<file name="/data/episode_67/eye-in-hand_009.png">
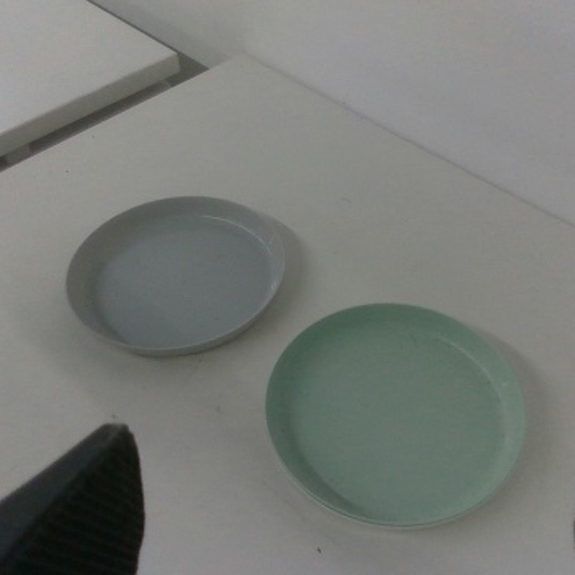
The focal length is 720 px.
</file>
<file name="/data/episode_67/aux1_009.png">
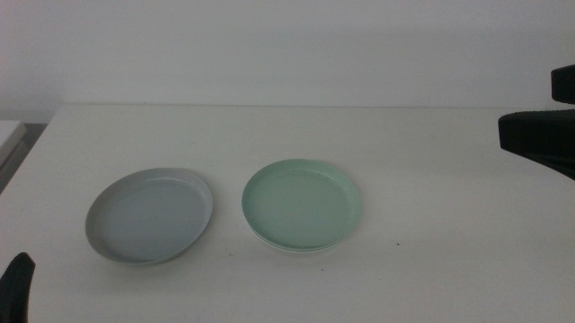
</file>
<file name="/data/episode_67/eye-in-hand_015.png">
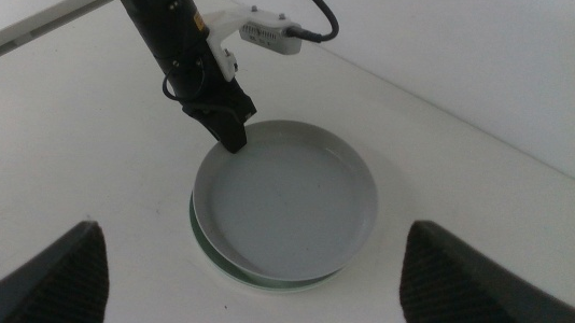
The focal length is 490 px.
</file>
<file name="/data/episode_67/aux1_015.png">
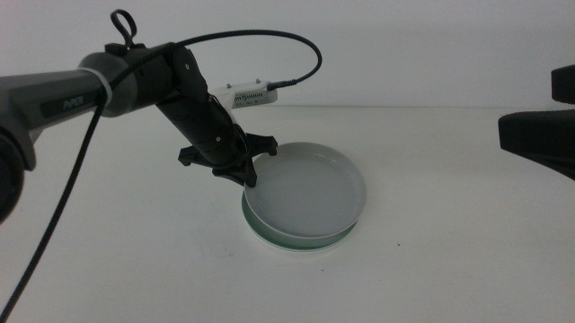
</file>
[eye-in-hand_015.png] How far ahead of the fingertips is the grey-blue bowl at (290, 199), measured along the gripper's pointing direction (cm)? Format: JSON {"value_cm": 38.1}
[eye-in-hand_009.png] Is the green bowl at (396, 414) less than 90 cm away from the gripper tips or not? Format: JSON {"value": true}
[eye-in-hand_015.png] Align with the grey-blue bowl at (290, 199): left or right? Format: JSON {"value": "right"}
